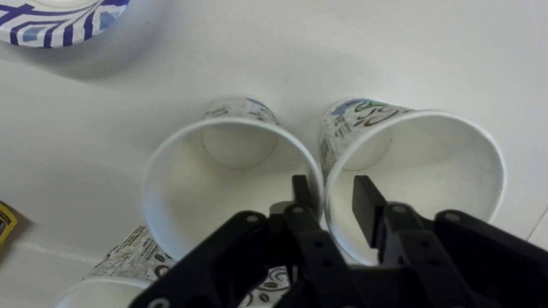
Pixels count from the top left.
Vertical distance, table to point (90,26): 35 mm
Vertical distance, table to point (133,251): 80 mm
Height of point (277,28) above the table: 0 mm
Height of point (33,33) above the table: 35 mm
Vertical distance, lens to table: 245 mm
